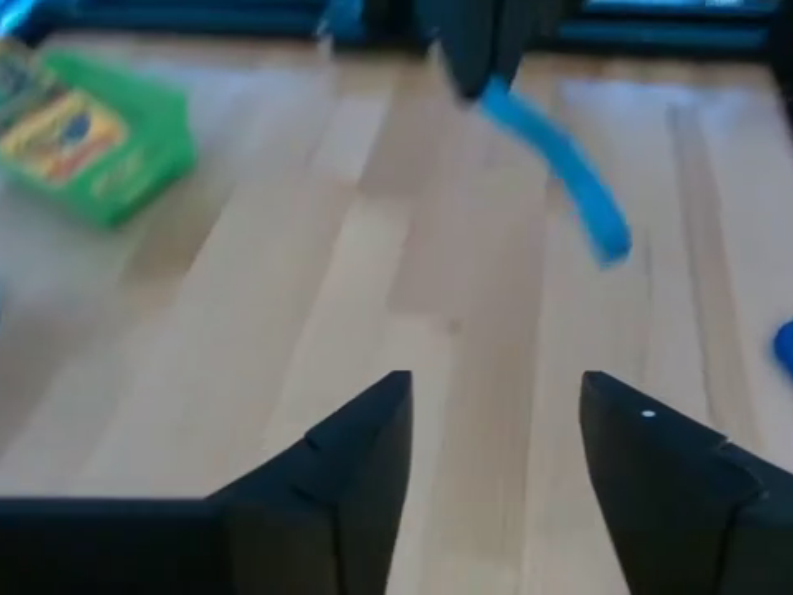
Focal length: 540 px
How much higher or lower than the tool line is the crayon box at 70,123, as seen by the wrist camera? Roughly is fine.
In the wrist view, the vertical jog that puts the tool tip in line with the crayon box at 70,123 is 5 centimeters up.

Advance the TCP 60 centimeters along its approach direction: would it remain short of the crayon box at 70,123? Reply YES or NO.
NO.

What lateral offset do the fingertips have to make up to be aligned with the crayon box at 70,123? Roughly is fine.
The side-to-side move that centers the gripper on the crayon box at 70,123 is 29 centimeters to the left.

